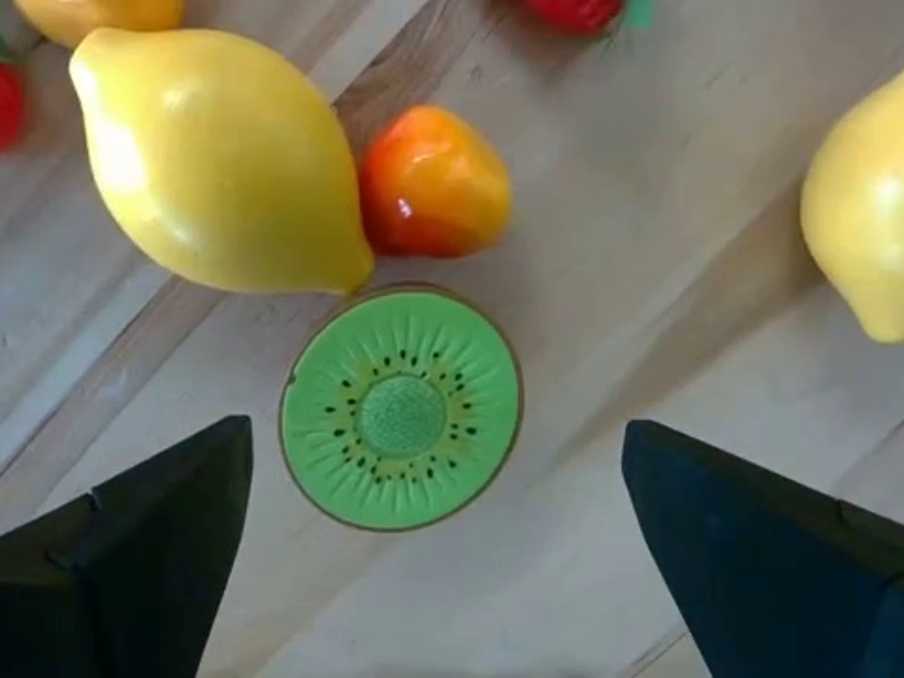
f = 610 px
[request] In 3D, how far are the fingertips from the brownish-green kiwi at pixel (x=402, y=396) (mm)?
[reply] About 15 millimetres
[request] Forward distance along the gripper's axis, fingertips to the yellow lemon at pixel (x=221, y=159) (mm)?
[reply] About 5 millimetres
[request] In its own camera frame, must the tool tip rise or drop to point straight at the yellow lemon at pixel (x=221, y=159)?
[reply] Up
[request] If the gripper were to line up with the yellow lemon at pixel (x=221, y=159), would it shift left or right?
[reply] Left
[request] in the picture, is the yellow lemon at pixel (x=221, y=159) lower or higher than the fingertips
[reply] Higher
